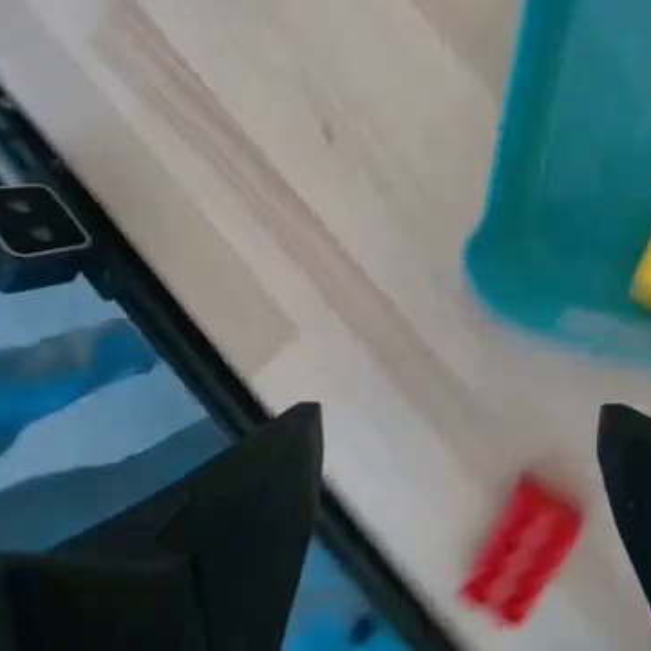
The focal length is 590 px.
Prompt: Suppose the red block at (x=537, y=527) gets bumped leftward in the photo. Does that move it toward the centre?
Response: yes

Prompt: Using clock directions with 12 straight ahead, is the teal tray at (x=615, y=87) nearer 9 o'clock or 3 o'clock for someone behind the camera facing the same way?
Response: 3 o'clock

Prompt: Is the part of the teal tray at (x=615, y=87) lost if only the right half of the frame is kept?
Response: no

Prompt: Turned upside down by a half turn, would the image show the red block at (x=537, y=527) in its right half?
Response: no

